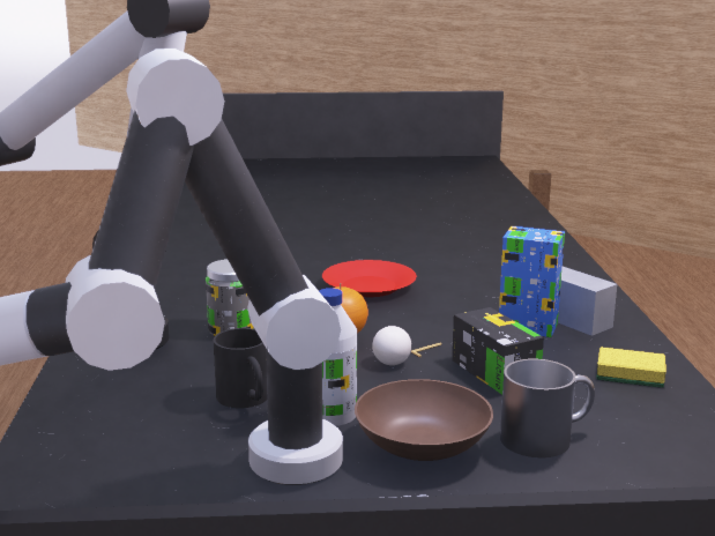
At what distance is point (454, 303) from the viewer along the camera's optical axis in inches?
63.72

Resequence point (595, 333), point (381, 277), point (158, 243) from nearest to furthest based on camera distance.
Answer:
point (158, 243)
point (595, 333)
point (381, 277)

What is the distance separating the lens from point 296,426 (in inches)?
42.43

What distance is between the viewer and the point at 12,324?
2.844 feet

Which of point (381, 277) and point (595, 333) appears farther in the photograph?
point (381, 277)

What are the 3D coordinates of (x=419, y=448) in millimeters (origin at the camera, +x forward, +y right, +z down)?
(1081, 71, 206)

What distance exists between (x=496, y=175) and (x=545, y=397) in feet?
4.70

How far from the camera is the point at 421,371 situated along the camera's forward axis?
4.479 ft

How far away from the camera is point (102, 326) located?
0.84 metres

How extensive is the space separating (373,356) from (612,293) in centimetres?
39.6

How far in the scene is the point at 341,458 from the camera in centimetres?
111.4

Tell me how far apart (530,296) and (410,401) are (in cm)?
34.1

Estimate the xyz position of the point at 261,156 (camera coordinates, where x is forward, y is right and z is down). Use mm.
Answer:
(2657, -268, -312)

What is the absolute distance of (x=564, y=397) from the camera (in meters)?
1.12

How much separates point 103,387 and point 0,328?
1.502ft

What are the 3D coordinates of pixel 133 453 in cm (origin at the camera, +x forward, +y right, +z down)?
(114.6, -27.1, 22.4)

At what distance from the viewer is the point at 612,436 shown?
3.907 ft

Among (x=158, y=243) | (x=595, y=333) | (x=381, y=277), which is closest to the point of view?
(x=158, y=243)

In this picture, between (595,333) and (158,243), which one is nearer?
(158,243)

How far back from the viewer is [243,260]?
100.0 cm

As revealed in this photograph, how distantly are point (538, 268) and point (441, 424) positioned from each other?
36.0 centimetres

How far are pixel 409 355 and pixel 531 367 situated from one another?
0.27 meters
